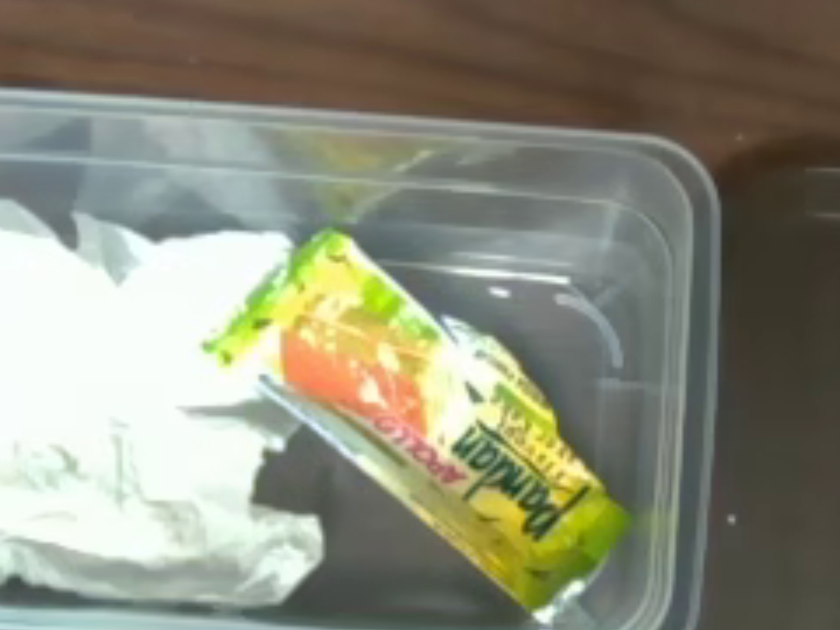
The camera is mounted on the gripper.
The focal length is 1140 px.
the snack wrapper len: 131 mm
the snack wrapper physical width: 57 mm
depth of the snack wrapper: 353 mm
